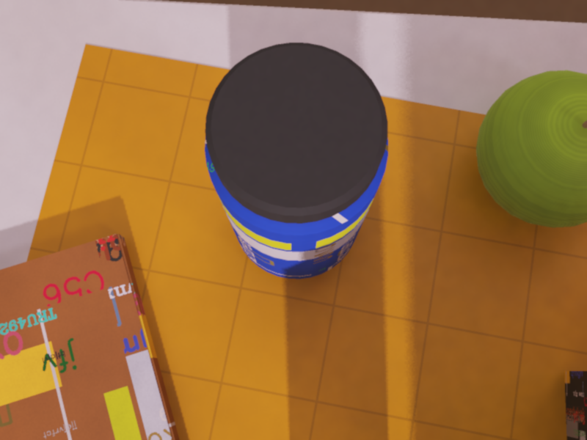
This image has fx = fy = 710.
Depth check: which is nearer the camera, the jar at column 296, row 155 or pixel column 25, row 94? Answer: The jar at column 296, row 155
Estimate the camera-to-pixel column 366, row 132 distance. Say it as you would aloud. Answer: Eight inches
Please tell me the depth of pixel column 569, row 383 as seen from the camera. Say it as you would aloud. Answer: Thirteen inches
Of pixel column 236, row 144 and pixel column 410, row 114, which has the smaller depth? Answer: Pixel column 236, row 144
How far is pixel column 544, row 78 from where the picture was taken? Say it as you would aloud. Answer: Twelve inches
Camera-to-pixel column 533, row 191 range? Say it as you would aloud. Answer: Twelve inches
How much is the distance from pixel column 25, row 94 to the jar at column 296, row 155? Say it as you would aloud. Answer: Eight inches
